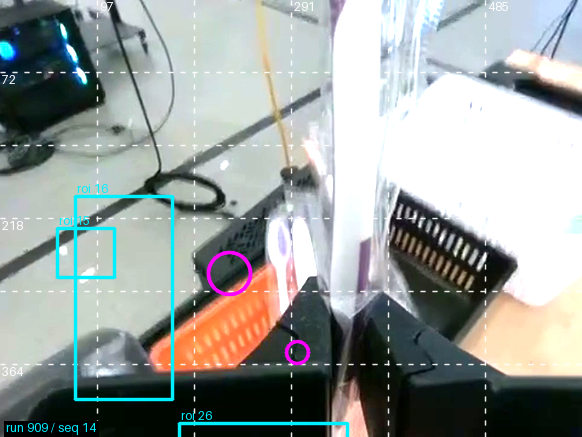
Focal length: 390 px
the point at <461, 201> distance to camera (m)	0.3
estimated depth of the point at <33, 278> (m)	1.4
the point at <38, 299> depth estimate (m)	1.3
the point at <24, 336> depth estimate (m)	1.2
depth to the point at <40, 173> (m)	1.8
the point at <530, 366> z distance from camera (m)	0.3
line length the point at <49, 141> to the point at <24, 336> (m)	1.1
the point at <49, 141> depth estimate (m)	1.9
